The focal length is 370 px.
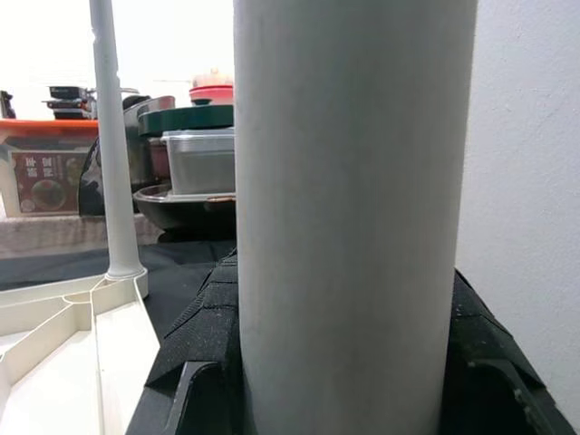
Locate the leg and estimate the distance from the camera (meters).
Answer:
[353, 208], 0.056 meters

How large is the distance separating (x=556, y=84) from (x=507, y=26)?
8.1 cm

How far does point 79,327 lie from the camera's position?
41.6 cm

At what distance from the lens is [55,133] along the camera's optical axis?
96.7 cm

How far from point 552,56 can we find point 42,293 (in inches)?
23.41

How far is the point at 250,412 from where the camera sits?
0.062 m

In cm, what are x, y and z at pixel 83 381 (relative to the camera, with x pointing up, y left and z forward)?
(-15.2, 19.4, 32.8)

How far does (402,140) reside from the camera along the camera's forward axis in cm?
5.6

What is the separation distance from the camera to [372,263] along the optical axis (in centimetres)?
5.6

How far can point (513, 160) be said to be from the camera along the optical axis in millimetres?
343

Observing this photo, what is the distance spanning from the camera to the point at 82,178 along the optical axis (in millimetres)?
999

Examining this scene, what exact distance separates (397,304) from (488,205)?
36.5cm

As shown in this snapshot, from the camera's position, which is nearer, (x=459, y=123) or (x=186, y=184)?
(x=459, y=123)

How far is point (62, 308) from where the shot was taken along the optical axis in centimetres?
43.1

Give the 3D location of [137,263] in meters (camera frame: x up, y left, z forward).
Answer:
(-0.068, 0.224, 0.510)

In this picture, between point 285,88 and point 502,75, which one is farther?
point 502,75

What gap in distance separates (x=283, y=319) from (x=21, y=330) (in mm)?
485

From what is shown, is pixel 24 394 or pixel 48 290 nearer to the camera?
pixel 24 394
